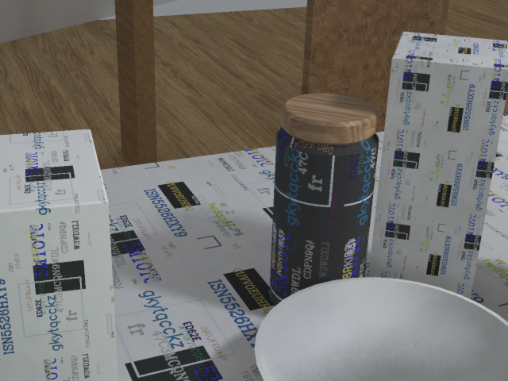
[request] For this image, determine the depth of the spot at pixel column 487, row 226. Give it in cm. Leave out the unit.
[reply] 68.2
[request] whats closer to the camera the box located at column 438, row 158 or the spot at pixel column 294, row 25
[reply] box located at column 438, row 158
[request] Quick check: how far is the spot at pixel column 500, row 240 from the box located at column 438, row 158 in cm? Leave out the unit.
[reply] 20.3
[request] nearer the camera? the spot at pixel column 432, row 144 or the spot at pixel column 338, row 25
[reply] spot at pixel column 432, row 144
